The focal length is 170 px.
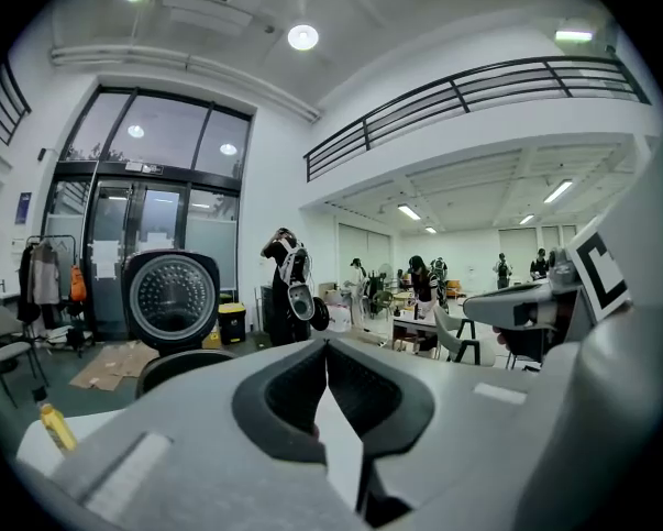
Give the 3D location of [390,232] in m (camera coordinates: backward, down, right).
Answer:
(-6.196, -1.268, 2.306)

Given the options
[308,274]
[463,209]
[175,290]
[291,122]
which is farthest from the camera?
[463,209]

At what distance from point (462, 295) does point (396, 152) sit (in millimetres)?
5762

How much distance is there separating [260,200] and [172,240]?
1597 millimetres

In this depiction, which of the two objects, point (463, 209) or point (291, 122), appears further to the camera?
point (463, 209)

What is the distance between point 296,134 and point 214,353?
4.276m

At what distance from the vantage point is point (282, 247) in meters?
1.857

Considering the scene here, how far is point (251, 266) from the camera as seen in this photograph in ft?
8.572

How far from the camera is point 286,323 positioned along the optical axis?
200.0cm

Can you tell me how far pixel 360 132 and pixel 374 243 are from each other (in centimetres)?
365.5

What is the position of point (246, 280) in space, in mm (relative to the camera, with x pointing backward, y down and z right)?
(-2563, 264, -1404)

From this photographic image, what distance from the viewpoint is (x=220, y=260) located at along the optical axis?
8.135 ft

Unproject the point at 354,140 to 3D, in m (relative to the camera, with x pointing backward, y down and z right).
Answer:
(-2.379, -2.108, 0.411)

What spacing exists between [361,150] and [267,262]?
2.503 m

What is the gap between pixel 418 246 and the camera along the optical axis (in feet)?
20.205

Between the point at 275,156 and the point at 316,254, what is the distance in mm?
2207

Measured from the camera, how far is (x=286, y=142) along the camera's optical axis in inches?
116.50

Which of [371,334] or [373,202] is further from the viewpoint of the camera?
[373,202]

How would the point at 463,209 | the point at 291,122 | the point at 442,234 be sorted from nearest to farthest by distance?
the point at 291,122
the point at 463,209
the point at 442,234

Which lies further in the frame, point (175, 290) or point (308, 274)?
point (308, 274)

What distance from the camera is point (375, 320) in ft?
12.646

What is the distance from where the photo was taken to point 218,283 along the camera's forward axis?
419 mm

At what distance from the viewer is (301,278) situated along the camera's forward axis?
1.995 metres
